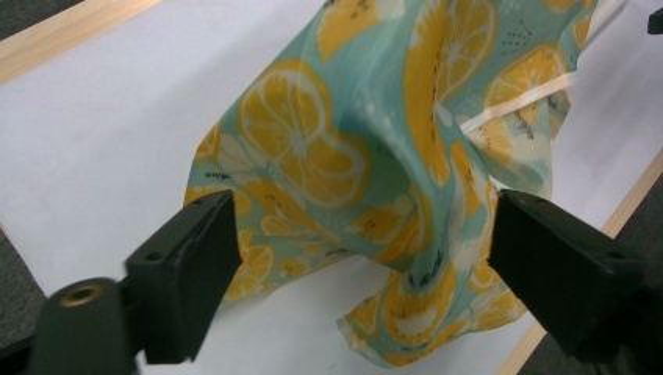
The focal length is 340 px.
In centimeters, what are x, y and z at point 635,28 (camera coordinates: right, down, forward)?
(38.5, -20.2, 42.8)

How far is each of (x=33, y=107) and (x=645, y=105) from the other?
2.150 feet

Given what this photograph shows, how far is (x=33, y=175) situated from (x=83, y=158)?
4.3 centimetres

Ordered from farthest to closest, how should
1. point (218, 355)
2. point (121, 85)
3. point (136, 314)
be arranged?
1. point (121, 85)
2. point (218, 355)
3. point (136, 314)

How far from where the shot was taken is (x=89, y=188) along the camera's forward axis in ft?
1.00

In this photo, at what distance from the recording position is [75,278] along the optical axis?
279 millimetres

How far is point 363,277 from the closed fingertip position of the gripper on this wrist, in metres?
0.20

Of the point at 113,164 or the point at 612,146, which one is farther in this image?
the point at 612,146

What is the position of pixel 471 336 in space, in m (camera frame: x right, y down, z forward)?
(0.122, 0.130, 0.294)

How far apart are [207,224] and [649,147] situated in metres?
0.49

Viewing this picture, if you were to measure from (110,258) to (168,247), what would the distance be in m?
0.27

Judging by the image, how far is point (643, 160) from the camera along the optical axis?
1.216 ft

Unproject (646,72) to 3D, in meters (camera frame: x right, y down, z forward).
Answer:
(0.381, -0.139, 0.408)

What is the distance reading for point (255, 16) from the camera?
38.2cm

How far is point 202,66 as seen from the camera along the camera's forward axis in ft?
1.16

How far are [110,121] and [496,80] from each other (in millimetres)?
335

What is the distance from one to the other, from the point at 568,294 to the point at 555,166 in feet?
1.12

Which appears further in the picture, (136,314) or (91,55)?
(91,55)

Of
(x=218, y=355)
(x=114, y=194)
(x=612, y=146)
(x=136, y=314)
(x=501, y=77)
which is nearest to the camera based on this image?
(x=136, y=314)

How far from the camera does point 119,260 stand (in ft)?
0.94

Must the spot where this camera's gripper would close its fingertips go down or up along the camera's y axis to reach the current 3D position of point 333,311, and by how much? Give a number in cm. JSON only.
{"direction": "down", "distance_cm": 9.8}

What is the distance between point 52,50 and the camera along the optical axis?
358 mm

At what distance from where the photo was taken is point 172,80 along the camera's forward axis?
0.35m

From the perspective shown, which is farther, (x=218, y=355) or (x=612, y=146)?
(x=612, y=146)

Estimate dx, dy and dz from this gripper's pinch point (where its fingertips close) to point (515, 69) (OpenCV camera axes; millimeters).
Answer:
(85, -69, 61)

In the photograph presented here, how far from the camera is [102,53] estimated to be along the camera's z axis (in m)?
0.35

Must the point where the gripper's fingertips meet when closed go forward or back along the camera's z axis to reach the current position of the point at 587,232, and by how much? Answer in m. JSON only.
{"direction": "back", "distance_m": 0.040}
